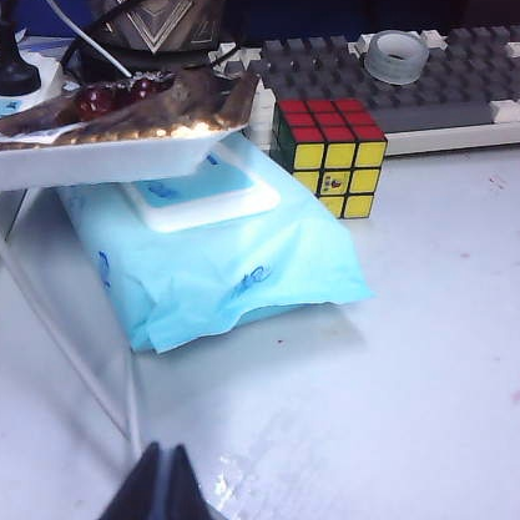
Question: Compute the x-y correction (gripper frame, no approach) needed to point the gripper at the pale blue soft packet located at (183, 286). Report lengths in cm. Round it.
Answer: 1 left / 6 down

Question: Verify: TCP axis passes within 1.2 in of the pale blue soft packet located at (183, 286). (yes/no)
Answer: No

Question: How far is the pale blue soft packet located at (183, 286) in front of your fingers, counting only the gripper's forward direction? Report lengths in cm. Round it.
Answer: 13

